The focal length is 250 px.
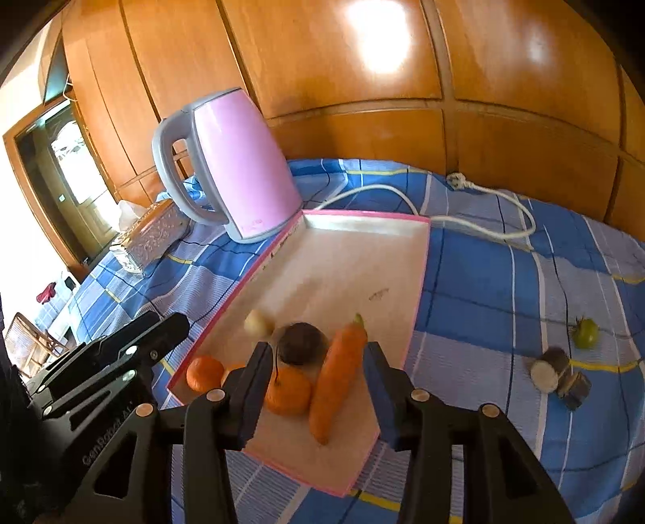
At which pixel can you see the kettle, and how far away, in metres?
[238,169], 0.305 metres

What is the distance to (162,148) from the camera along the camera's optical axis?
0.23 meters

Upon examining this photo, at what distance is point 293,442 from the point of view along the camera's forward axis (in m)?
0.16

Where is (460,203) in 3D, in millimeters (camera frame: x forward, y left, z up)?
(324, -222, 120)

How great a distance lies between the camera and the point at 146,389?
0.08 meters

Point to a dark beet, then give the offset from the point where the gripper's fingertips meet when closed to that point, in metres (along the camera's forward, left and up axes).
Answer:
[302,342], offset (0.071, 0.013, -0.015)

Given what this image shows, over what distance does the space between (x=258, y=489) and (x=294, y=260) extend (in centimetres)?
26.4

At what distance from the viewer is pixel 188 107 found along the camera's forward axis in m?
0.23

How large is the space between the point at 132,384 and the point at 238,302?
19.8 centimetres

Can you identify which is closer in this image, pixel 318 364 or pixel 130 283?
pixel 318 364

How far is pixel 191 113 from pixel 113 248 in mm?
347

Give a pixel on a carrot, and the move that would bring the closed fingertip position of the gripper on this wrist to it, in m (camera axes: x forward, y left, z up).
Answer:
[336,379], offset (0.044, -0.013, -0.036)

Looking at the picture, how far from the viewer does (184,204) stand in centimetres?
28.6

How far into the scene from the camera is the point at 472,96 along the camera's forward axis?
0.831 ft

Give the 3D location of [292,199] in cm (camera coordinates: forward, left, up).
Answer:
(37.5, 3.9, 12.8)

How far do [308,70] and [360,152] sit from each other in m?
0.20

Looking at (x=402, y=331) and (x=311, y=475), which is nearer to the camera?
(x=311, y=475)

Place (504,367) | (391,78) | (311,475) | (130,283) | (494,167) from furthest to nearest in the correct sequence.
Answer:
(130,283) > (494,167) > (391,78) > (504,367) > (311,475)

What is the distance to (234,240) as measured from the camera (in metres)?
0.40

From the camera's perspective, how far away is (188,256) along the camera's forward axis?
424 millimetres

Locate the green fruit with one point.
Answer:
[586,332]
